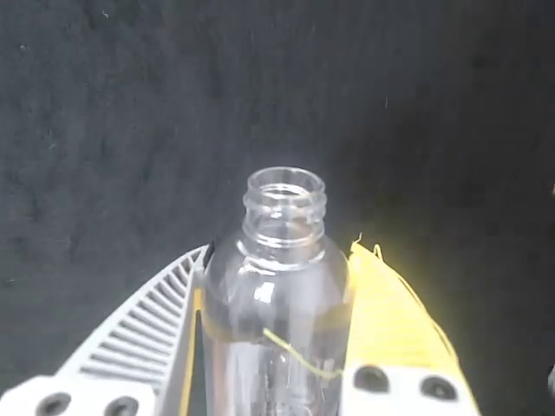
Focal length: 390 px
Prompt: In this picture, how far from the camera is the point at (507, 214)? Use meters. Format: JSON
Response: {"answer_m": 0.192}

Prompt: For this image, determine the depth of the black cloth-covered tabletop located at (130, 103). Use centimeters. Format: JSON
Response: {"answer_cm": 19.8}

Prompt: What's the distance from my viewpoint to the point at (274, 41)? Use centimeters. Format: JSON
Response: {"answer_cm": 18.8}

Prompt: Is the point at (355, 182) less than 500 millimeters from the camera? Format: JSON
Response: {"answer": true}

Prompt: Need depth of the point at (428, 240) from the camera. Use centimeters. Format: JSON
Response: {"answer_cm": 19.7}

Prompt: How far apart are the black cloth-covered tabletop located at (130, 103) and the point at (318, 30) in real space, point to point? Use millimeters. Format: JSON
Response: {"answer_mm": 99}

